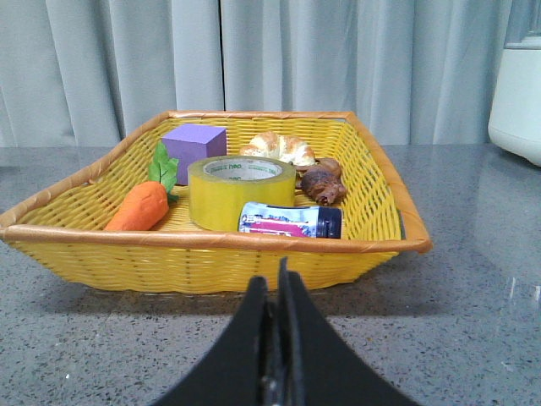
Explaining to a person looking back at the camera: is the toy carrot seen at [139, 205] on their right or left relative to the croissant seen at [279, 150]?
right

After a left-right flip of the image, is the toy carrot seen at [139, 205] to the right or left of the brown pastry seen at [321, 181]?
right

